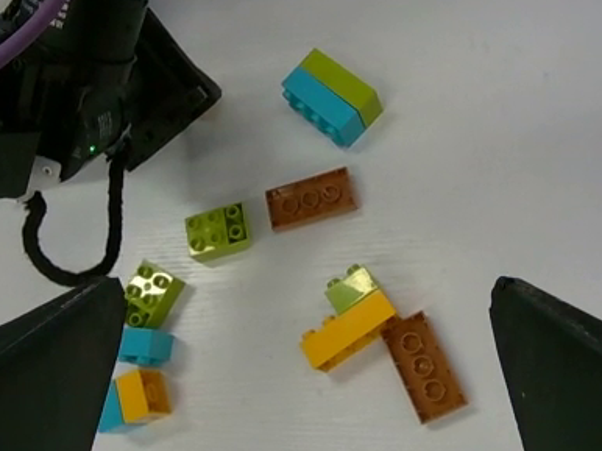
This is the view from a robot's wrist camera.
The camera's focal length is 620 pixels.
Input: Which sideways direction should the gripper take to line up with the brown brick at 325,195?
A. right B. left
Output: A
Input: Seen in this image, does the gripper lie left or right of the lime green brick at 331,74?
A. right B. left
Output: B
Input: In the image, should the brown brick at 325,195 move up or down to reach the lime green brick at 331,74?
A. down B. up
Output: B
